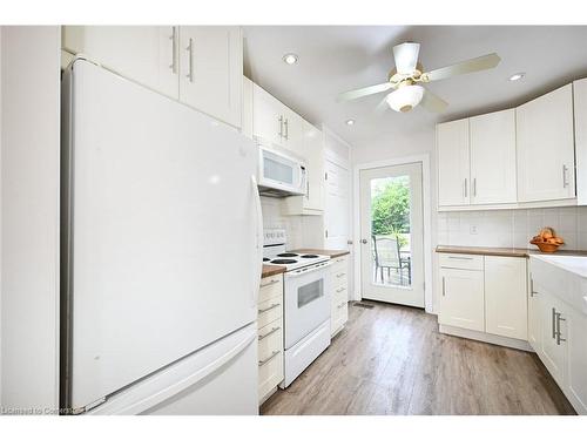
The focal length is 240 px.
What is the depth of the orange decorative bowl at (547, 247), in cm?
218.0
